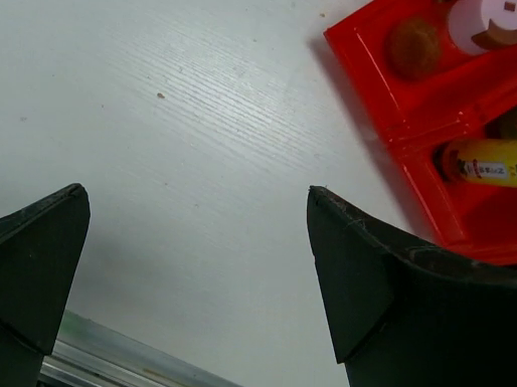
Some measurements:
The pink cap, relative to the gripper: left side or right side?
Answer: right
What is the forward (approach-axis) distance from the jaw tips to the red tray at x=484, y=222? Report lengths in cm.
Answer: 10.2
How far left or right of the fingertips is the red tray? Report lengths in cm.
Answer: right: 26.6
